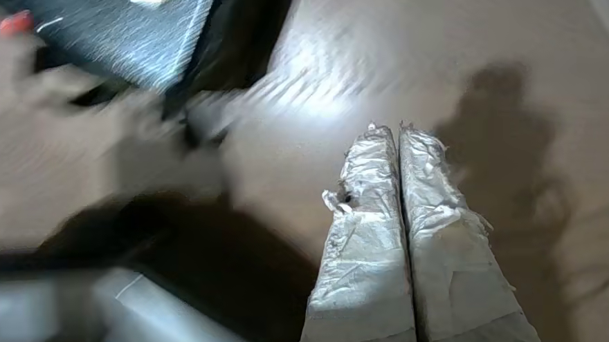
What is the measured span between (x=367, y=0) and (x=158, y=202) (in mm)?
380

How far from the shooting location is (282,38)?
553 mm

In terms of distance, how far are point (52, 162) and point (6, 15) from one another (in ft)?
0.804

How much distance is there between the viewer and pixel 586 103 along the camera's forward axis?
49.9cm

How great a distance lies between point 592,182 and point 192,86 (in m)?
0.481

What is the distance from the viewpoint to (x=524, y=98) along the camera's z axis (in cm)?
51.2

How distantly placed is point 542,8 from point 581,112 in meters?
0.133

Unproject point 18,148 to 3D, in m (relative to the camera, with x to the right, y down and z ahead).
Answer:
(-0.381, -0.031, 0.647)

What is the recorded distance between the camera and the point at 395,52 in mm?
529

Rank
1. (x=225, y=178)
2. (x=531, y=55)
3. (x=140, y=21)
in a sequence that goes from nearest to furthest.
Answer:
(x=140, y=21) < (x=531, y=55) < (x=225, y=178)

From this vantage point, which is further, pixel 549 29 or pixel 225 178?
pixel 225 178

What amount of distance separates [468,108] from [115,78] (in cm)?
38.7

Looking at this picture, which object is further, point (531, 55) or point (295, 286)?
point (295, 286)

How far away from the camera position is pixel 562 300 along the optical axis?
55.7cm

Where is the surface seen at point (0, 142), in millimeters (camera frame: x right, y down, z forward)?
(-405, -38, 649)

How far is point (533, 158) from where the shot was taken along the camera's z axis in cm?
52.5

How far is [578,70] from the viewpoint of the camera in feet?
1.619

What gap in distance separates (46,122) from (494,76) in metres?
0.580

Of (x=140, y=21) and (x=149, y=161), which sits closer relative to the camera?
(x=140, y=21)

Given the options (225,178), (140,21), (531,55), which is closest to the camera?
(140,21)

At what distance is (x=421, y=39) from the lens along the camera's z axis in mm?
521

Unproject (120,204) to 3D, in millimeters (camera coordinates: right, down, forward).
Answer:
(-247, 45, 638)

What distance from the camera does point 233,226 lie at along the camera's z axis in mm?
617
